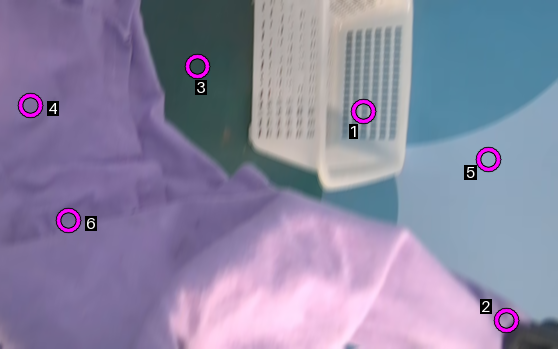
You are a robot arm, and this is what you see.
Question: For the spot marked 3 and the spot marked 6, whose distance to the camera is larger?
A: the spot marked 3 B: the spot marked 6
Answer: A

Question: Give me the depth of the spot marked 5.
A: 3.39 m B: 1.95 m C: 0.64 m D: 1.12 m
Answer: C

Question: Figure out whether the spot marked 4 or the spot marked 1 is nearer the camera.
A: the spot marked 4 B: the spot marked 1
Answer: A

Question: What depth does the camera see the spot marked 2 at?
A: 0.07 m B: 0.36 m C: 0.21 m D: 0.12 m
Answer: C

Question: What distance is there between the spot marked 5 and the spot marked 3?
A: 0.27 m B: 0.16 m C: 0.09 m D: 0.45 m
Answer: D

